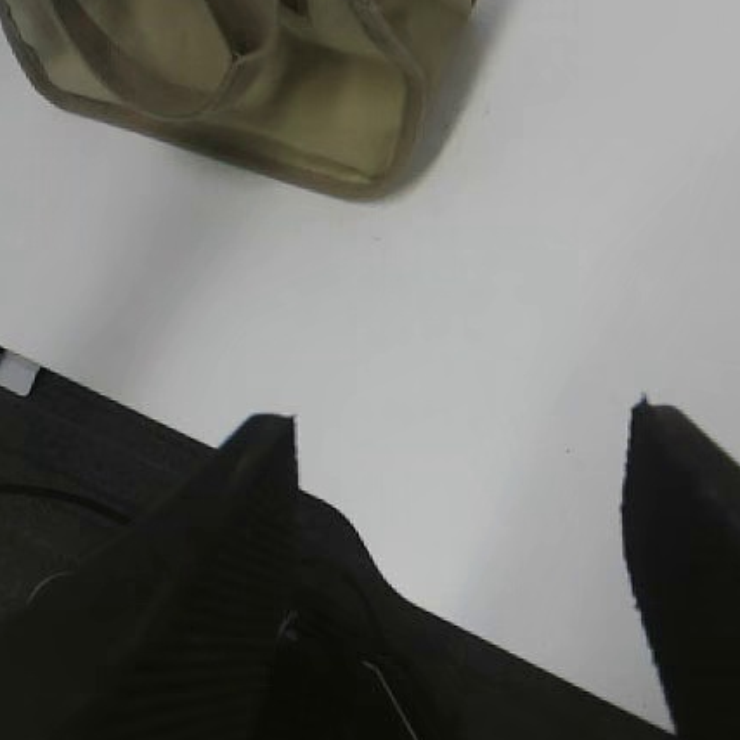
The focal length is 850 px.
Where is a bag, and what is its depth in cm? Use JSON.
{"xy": [245, 38], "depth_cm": 40.1}
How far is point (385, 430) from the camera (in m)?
0.442
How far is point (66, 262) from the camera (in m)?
0.474
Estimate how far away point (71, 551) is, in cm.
106.7
